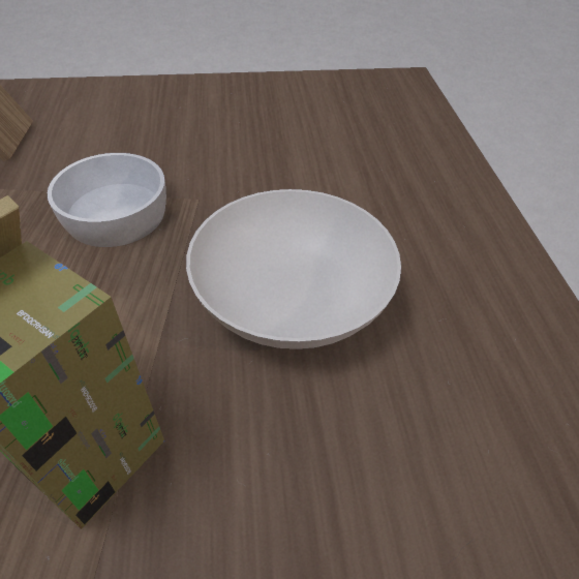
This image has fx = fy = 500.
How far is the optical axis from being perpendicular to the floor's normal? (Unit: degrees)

around 48 deg

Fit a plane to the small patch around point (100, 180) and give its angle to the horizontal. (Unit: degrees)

around 76 deg

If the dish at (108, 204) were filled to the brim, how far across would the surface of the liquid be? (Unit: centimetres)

around 10.9 centimetres

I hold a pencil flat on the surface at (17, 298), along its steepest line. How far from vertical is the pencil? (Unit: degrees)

around 90 deg

